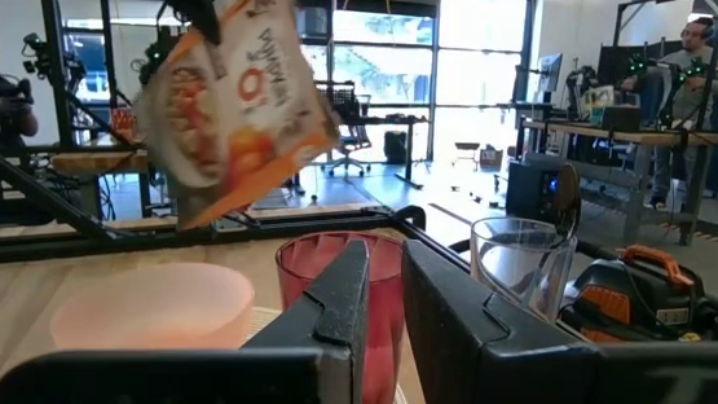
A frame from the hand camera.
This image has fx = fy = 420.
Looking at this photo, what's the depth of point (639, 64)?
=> Point (639, 64) sits about 3.15 metres away.
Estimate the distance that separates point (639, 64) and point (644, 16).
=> Approximately 1.13 metres.
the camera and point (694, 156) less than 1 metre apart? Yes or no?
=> no
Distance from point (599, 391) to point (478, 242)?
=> I'd say 0.33 metres.
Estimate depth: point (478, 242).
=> Estimated at 0.36 metres.
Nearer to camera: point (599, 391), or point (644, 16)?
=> The nearer one is point (599, 391).
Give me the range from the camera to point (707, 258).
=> The camera is 3.17 metres from point (707, 258).
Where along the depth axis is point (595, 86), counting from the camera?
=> 3.30 metres or so.
